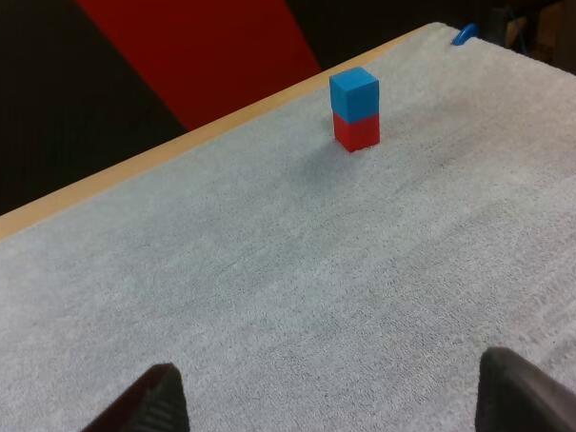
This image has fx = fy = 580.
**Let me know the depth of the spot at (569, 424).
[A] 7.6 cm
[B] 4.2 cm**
A

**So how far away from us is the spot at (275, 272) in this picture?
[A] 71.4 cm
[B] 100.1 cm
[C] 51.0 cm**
C

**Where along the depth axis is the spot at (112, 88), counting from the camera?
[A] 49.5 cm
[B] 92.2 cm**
B

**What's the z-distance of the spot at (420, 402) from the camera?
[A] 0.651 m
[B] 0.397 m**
B

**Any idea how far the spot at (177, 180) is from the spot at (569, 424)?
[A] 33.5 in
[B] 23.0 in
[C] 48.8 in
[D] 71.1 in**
B

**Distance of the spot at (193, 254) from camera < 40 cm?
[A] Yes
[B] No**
B

